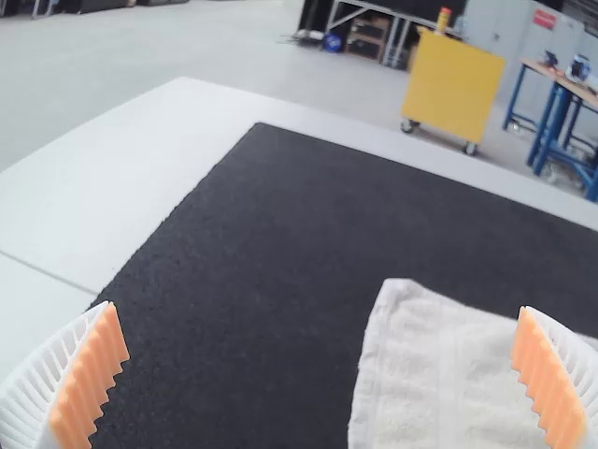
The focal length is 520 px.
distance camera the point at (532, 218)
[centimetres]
81.7 centimetres
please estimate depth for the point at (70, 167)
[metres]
0.567 metres
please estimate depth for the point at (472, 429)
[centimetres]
35.7 centimetres
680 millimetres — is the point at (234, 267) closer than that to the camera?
Yes
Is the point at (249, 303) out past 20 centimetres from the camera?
Yes
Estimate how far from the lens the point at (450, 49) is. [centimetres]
343.0 centimetres
